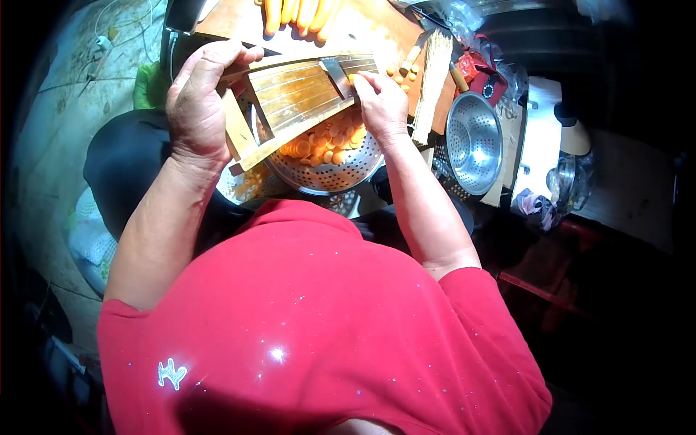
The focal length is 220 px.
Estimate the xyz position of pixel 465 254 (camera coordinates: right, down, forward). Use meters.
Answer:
(0.157, 0.063, 0.273)

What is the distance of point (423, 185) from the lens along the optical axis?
29.2cm

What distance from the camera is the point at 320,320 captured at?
143 mm

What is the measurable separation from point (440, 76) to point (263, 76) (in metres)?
0.497

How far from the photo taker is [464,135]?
2.571 feet

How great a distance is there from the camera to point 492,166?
0.756 m

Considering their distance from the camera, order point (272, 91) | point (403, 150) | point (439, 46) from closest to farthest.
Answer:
point (272, 91) → point (403, 150) → point (439, 46)

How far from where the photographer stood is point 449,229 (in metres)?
0.276

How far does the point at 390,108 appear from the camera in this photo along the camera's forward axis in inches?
11.44

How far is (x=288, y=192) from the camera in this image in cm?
67.0

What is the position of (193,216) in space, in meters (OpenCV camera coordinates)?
(-0.145, 0.007, 0.169)

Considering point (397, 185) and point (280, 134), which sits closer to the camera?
point (280, 134)

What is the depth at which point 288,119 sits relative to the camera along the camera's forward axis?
21.7cm

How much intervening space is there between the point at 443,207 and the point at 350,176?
307 millimetres

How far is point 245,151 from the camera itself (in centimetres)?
17.7

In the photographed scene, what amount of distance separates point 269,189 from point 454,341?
24.68 inches

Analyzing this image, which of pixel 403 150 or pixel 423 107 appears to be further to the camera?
pixel 423 107

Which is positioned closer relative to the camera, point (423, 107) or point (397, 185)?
point (397, 185)

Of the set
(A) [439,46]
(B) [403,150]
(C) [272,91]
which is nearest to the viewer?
(C) [272,91]

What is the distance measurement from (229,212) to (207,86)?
0.202 meters

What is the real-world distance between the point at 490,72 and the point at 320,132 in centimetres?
67.3

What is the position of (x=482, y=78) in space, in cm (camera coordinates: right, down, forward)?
(48.2, -47.9, 61.0)

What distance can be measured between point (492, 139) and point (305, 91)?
828mm
